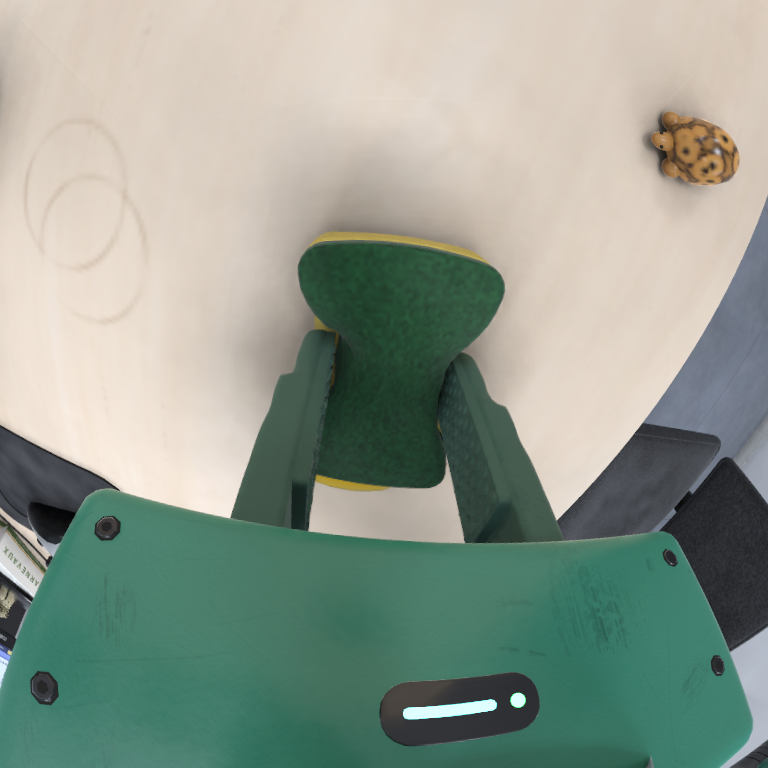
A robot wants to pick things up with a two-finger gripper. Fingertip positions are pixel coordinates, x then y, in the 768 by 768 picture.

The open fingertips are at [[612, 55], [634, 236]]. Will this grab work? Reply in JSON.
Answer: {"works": false, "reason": "misses"}

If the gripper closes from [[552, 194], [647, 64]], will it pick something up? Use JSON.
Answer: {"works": false, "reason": "misses"}

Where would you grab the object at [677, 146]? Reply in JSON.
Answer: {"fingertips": [[675, 89], [684, 208]]}

